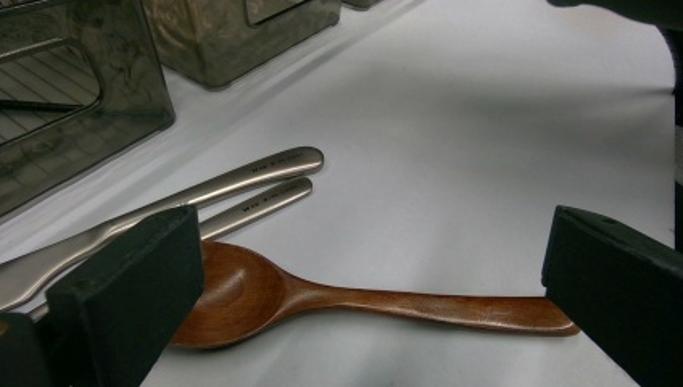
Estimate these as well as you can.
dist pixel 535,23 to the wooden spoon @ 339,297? About 37.0 centimeters
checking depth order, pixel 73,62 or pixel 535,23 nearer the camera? Pixel 73,62
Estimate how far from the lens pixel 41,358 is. About 4.7 centimeters
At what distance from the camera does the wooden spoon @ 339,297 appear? About 13.5 centimeters
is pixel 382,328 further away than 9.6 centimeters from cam Yep
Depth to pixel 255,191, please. About 17.9 centimeters
